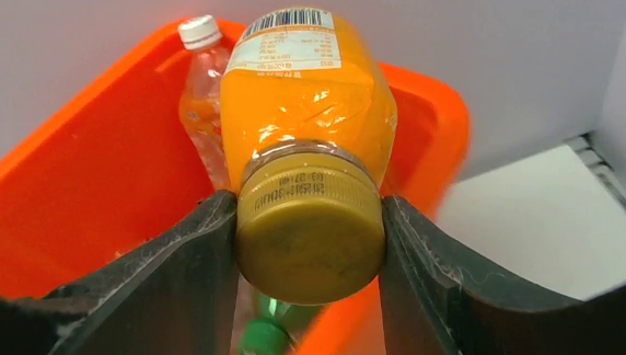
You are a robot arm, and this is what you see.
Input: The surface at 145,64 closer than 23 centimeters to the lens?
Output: nope
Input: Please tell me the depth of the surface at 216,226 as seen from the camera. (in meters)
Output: 0.111 meters
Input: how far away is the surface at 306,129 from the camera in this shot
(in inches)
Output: 5.4 inches
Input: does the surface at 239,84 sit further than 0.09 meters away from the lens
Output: yep
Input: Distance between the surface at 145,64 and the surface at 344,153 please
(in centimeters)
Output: 33.1 centimeters
